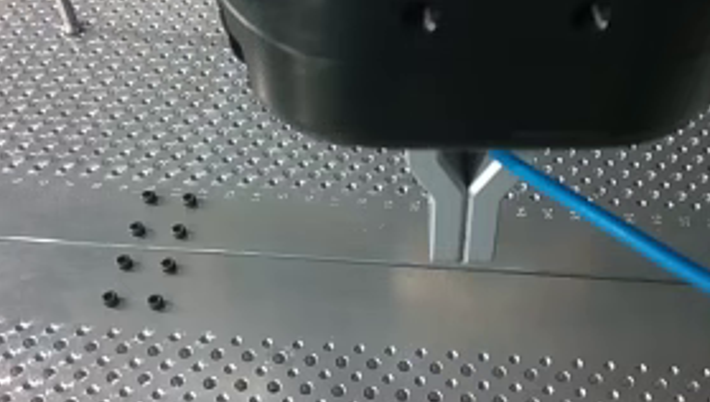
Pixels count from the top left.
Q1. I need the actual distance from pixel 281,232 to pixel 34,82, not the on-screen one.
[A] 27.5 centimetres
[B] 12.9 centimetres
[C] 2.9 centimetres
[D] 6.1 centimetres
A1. A

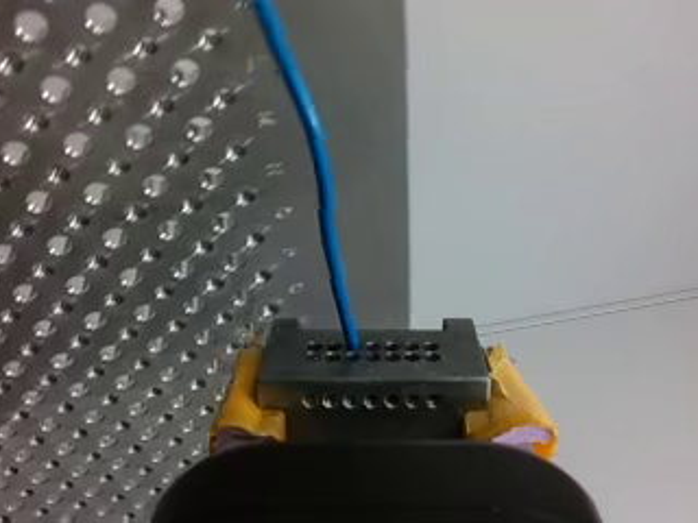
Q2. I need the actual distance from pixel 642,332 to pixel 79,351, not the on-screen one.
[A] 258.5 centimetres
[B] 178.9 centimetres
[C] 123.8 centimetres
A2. C

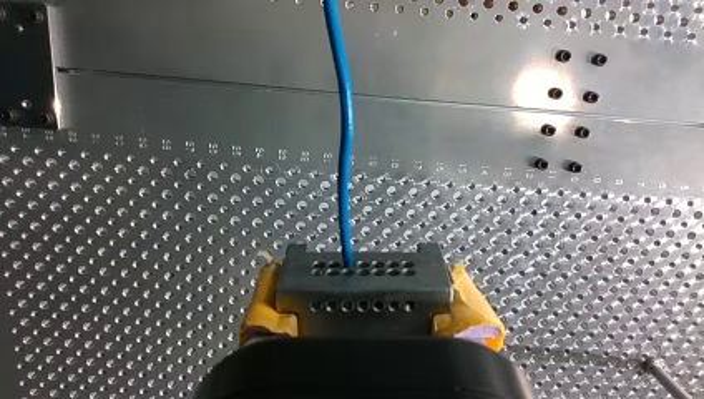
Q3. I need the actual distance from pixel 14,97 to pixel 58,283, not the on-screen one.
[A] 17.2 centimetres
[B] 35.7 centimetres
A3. A

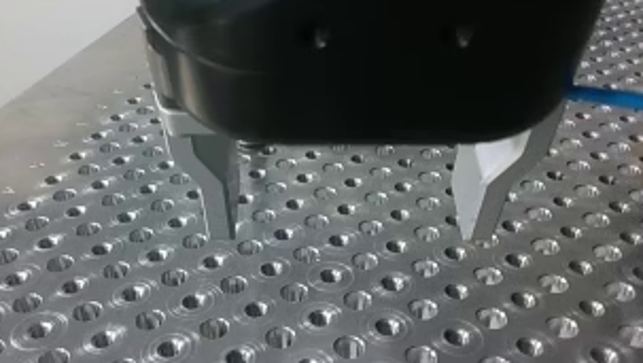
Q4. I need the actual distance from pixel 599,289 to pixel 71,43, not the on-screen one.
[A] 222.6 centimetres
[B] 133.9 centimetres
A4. B

